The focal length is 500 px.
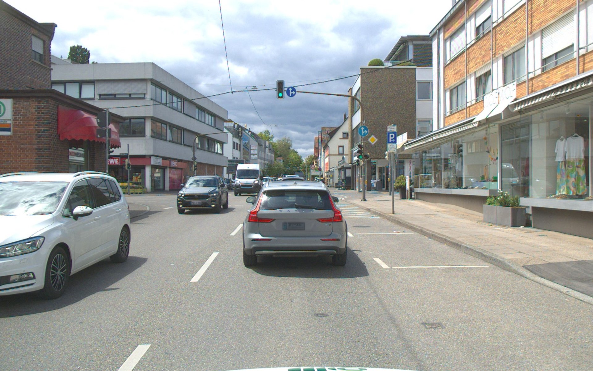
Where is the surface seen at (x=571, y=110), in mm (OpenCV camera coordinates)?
(6213, -1573, 11454)

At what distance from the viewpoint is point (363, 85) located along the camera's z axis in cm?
4587

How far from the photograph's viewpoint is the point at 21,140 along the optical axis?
16594 mm

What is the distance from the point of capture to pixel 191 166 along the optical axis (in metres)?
56.4

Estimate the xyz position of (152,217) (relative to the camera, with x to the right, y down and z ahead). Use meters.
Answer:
(-5.92, 1.31, 19.83)

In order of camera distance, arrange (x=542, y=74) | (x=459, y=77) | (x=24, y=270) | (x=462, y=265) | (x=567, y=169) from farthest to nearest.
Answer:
1. (x=459, y=77)
2. (x=542, y=74)
3. (x=567, y=169)
4. (x=462, y=265)
5. (x=24, y=270)

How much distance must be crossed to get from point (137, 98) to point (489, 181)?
134ft

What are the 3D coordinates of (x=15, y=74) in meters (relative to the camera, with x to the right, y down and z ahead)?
(-15.02, -5.37, 26.19)

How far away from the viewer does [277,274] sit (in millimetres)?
8239

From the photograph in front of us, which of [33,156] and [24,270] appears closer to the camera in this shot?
[24,270]

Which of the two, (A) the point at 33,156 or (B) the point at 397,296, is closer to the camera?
(B) the point at 397,296

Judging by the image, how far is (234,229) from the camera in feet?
49.0

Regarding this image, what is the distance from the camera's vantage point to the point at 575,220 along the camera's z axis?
1146cm

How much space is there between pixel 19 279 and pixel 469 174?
17.0m

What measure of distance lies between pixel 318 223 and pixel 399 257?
8.52 feet

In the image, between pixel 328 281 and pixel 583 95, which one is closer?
pixel 328 281

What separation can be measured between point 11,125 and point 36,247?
7976 millimetres

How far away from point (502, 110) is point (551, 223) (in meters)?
3.22

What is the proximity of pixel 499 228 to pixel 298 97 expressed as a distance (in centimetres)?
1755

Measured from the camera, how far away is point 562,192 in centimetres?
1272

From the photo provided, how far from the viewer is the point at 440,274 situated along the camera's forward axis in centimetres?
820

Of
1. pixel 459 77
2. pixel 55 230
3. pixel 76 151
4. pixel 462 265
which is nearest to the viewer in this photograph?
pixel 55 230

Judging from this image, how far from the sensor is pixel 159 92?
55396 mm
